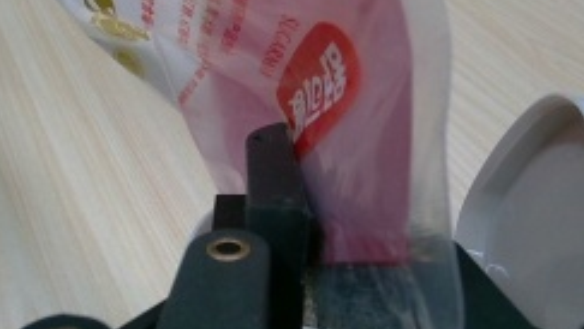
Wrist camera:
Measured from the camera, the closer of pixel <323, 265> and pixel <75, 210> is pixel <323, 265>.
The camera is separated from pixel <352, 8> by 3.3 in.
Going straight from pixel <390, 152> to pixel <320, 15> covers 1.2 in.
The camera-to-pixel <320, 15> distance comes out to 3.6 in.
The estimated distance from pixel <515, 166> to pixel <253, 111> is 2.8 in.
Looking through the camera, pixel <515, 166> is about 5.6 in away.
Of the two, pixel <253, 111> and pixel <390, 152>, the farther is pixel <253, 111>.
